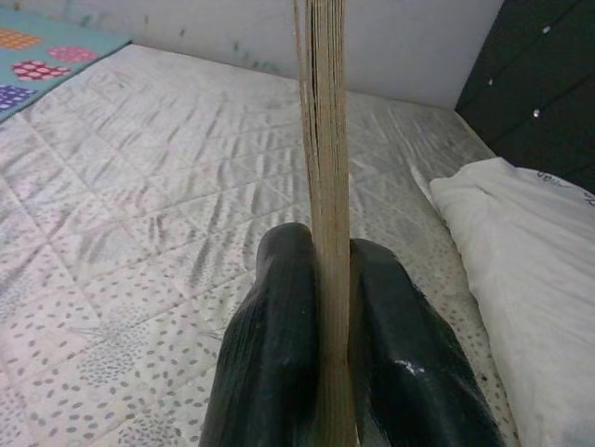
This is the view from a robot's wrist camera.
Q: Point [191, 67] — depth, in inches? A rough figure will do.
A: 49 inches
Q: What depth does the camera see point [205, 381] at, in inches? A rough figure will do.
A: 17 inches
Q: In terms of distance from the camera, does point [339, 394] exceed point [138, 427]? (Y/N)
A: N
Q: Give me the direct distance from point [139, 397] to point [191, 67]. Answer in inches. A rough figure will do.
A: 43 inches
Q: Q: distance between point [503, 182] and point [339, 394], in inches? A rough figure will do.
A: 29 inches
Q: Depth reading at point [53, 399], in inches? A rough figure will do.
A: 15 inches
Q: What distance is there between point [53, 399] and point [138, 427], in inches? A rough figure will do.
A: 4 inches
